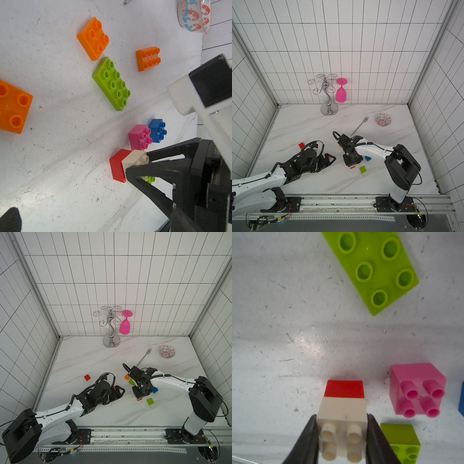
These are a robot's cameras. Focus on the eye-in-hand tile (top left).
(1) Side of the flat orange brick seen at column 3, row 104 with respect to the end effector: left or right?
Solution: From what I can see, left.
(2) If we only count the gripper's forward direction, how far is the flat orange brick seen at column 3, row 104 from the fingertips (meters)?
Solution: The flat orange brick seen at column 3, row 104: 0.046 meters.
